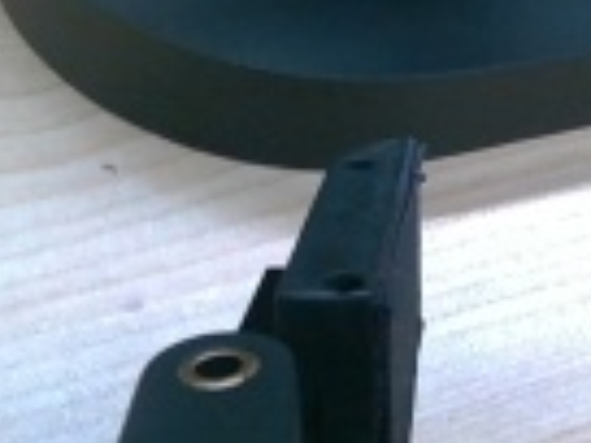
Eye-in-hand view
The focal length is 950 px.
the spot at pixel (354, 223) observed depth: 8.8 cm
the spot at pixel (514, 340) camera distance: 18.1 cm
camera proximity the spot at pixel (149, 414) vs the spot at pixel (567, 245): The spot at pixel (149, 414)
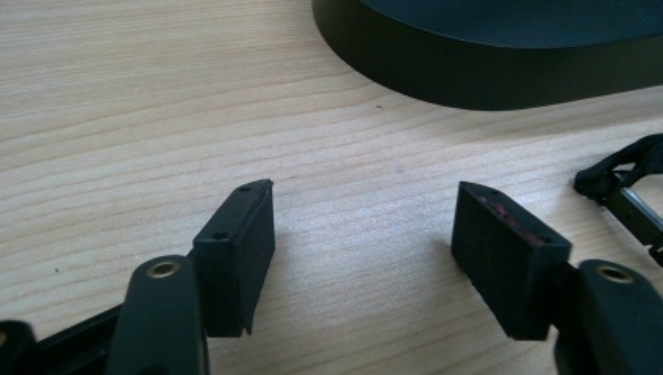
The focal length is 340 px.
the spot at pixel (465, 203) observed depth: 8.6 cm
the spot at pixel (39, 267) camera distance: 10.3 cm
camera proximity the spot at pixel (638, 91) vs the spot at pixel (513, 47): The spot at pixel (513, 47)
